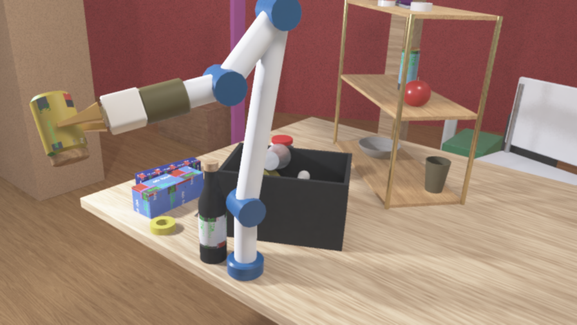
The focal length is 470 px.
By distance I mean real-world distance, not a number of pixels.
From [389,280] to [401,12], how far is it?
64.9 cm

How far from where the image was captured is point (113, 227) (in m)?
2.471

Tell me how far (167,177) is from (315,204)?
0.445 m

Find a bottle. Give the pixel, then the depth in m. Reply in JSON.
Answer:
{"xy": [212, 216], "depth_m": 0.979}

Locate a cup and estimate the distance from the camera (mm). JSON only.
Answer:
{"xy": [436, 173], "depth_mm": 1348}

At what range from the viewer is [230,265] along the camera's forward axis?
0.970 meters

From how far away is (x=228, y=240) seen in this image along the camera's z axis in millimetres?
1118

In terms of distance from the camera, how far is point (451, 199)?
4.416 feet

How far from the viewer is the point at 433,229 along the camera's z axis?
1201mm

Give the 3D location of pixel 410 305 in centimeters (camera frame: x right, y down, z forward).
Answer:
(24.0, 28.2, 92.2)

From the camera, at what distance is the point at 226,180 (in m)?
1.074

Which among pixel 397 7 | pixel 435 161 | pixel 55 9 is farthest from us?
pixel 55 9

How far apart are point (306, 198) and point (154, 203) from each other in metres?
0.405

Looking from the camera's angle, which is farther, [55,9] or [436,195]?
[55,9]

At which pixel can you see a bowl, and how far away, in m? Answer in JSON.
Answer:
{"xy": [377, 146], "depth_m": 1.693}

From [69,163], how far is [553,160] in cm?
232.8

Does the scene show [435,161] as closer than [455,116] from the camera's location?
No

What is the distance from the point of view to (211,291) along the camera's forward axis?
2018 millimetres

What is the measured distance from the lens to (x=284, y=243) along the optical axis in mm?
1110

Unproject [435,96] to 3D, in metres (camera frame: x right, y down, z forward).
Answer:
(0.445, -0.201, 1.424)
